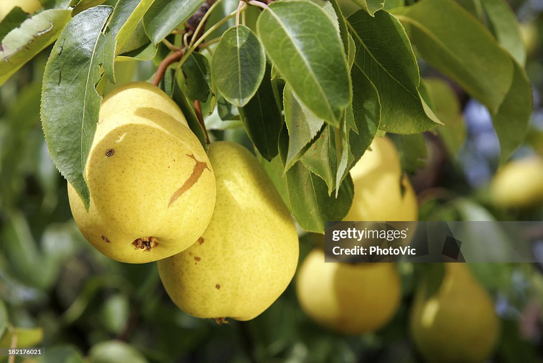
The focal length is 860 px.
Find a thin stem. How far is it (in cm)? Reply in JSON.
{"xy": [204, 37], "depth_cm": 41.5}
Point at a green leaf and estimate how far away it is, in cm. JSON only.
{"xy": [73, 95], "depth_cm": 35.4}
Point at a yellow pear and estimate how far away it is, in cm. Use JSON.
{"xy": [144, 178], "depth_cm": 35.8}
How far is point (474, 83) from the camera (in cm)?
52.1
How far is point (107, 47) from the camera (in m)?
0.353
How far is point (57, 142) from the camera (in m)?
0.348
